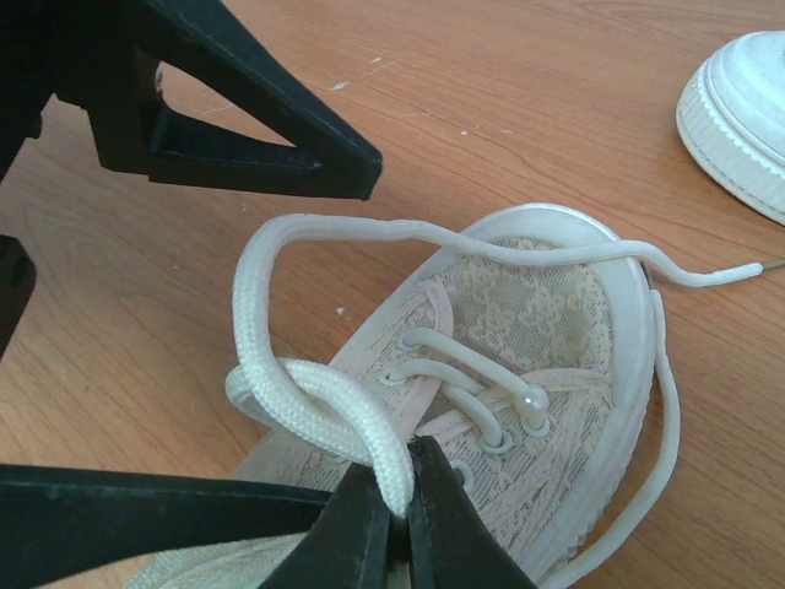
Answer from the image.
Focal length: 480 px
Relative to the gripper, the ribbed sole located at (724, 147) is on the right.
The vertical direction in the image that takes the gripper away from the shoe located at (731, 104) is down.
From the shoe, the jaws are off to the left as seen in the photo.
